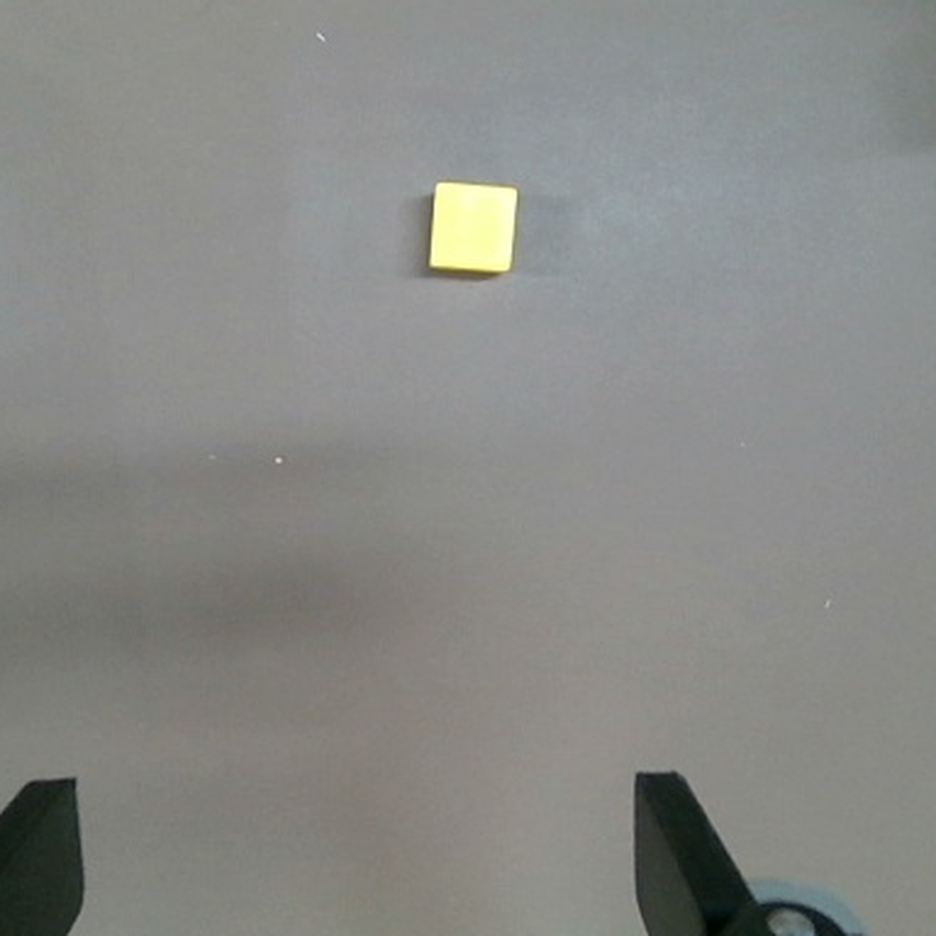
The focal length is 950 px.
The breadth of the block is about 54 mm.
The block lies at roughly 577 mm from the camera.
